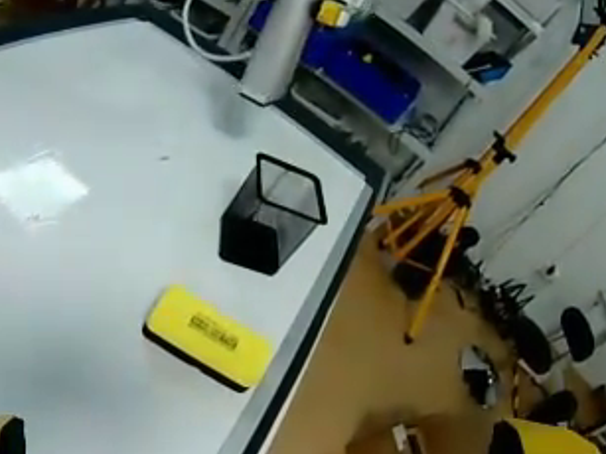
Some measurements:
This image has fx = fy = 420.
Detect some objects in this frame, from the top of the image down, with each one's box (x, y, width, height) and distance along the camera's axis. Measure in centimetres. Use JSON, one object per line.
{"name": "black mesh pen holder", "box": [219, 154, 109, 120], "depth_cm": 45.6}
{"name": "yellow whiteboard eraser", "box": [144, 286, 128, 107], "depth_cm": 34.6}

